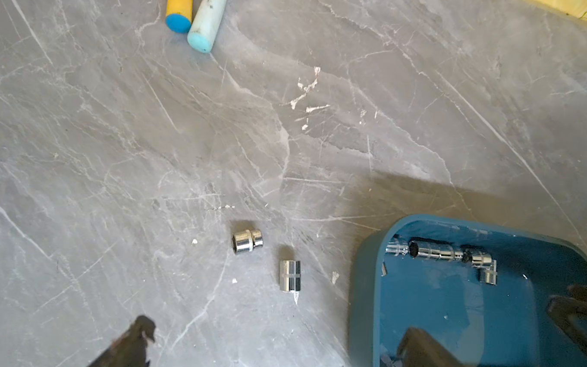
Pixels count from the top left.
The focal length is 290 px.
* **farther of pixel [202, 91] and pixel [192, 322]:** pixel [202, 91]
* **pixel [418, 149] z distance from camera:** 35.3 centimeters
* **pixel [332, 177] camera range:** 31.1 centimeters
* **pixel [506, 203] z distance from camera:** 37.5 centimeters
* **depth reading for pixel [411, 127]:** 35.6 centimeters
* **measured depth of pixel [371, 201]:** 32.0 centimeters
